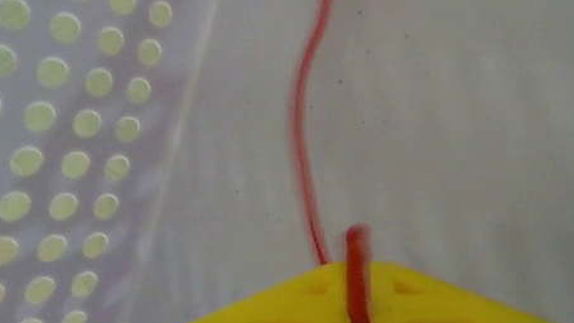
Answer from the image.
Taken left-right from the claw, the purple basket @ (76, 49) is located 93 millimetres left.
The forward distance from the fingertips along the gripper's pointing direction to the purple basket @ (76, 49) is 84 millimetres.
